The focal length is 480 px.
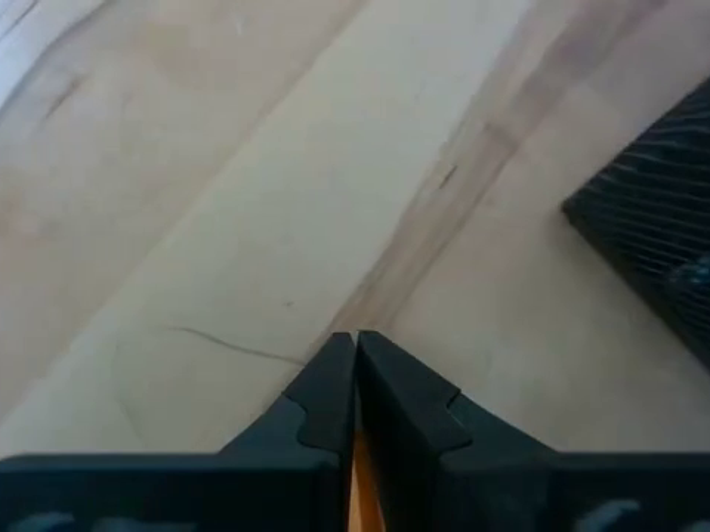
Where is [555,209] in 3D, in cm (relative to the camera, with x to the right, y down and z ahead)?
(5.6, -1.6, 14.0)

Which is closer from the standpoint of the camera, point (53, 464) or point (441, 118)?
point (53, 464)

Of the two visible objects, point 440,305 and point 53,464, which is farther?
point 440,305

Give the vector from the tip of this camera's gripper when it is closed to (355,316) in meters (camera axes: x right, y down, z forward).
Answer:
(0.000, -0.007, 0.017)

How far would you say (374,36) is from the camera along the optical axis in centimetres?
14.4

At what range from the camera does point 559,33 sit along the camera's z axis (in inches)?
5.94

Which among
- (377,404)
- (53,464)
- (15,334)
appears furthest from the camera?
(15,334)

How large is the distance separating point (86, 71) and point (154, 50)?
0.021 m

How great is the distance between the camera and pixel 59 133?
13.0 cm

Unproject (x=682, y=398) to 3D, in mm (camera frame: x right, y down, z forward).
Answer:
(87, 35, 135)

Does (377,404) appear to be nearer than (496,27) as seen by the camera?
Yes

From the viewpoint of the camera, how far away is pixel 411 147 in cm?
13.9

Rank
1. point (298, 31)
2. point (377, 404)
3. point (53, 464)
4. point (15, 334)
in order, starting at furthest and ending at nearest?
point (298, 31)
point (15, 334)
point (377, 404)
point (53, 464)

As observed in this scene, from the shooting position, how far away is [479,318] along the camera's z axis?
0.425 ft

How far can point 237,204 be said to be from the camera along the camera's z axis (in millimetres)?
131

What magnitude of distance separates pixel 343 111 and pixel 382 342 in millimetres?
72

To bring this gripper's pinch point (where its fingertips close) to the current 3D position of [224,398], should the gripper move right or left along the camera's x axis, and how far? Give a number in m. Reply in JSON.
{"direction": "left", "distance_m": 0.034}

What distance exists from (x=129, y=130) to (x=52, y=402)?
0.252 feet

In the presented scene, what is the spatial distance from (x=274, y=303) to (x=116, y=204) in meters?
0.052

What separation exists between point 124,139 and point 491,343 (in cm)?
11.6

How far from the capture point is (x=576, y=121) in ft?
0.480

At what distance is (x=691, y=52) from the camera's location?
0.156 metres

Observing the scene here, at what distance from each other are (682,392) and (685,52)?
0.336ft

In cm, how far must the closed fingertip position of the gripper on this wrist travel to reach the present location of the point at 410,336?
2.1

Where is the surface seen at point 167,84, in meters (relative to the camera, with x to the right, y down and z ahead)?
(-0.055, -0.053, 0.135)

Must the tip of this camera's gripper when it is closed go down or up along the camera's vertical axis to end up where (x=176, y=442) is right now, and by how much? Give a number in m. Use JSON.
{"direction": "down", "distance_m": 0.025}

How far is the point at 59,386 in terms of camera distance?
11.7 centimetres
